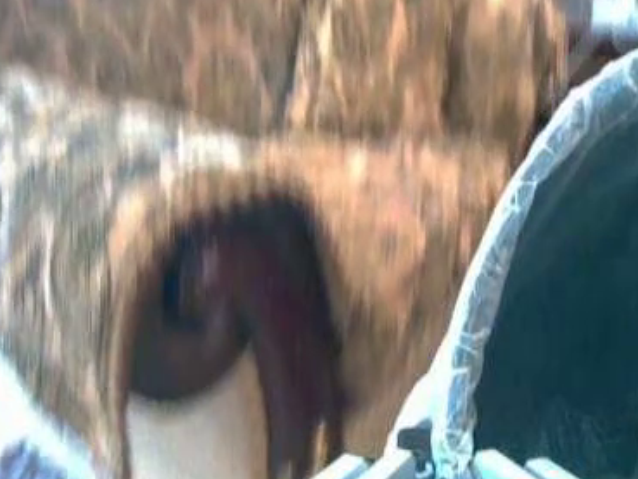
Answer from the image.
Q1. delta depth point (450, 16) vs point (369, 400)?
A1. 0.278 m

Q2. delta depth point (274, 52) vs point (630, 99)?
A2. 1.198 m

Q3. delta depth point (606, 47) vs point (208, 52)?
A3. 0.317 m

